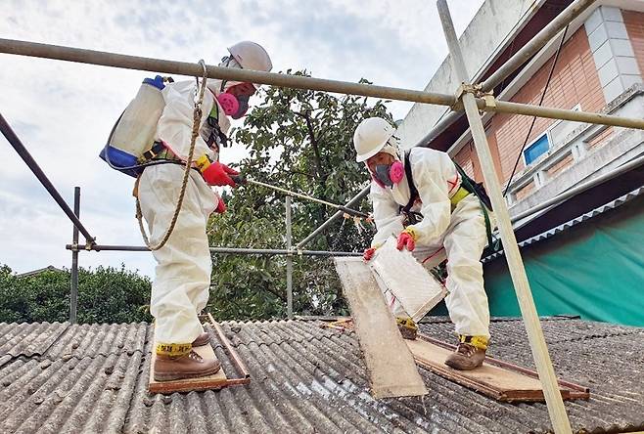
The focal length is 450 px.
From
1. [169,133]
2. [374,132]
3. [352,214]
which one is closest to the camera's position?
[169,133]

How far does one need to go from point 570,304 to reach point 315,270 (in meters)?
4.50

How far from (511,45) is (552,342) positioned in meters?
5.48

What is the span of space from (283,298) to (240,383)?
6168 millimetres

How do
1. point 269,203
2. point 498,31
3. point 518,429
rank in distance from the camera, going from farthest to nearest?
point 269,203 → point 498,31 → point 518,429

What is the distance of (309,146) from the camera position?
989cm

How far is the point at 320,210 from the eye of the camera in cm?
945

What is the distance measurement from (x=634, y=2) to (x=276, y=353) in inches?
279

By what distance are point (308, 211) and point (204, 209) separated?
700 centimetres

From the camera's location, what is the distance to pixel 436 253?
3.43m

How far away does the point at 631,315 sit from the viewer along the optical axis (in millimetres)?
5316

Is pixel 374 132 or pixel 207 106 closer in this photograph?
pixel 207 106

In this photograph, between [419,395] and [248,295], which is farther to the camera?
[248,295]

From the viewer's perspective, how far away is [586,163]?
238 inches

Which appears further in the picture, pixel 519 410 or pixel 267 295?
pixel 267 295

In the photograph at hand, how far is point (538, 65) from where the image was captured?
7703mm

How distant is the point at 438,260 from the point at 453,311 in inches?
29.1

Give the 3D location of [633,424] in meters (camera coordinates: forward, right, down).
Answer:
(1.91, 1.31, 0.88)

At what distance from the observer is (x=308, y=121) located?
955cm

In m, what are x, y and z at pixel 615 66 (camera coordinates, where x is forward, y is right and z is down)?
(6.15, 3.98, -2.04)

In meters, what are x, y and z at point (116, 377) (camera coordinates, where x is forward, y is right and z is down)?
(2.41, -1.09, 0.86)

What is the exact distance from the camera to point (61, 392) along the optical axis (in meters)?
2.12

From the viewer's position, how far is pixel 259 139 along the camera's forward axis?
31.6 feet
